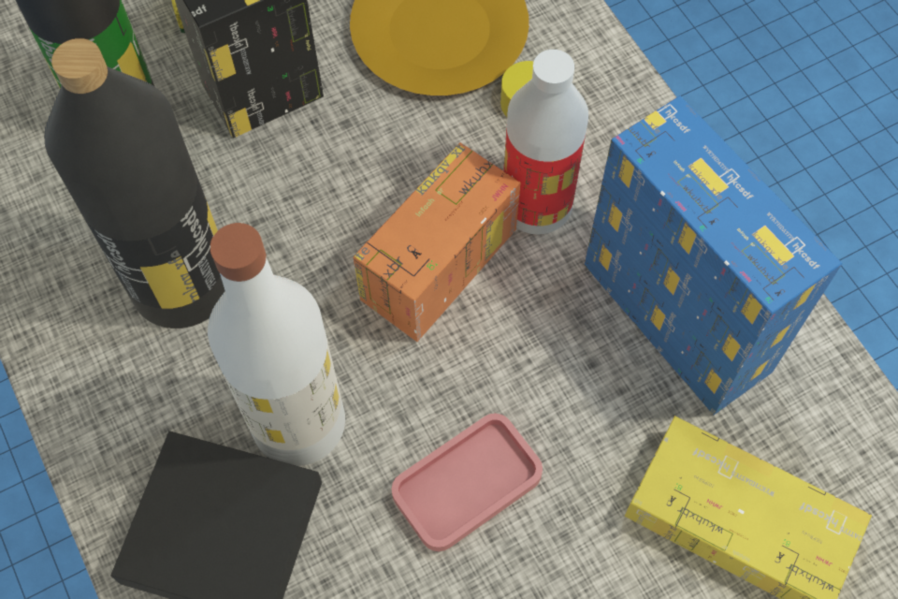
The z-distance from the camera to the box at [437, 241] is 941 mm.
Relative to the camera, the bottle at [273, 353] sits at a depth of 765 mm.
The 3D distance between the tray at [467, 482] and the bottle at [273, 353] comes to 240 mm.
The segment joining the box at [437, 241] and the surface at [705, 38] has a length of 1201 mm.
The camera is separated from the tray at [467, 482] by 937 mm.
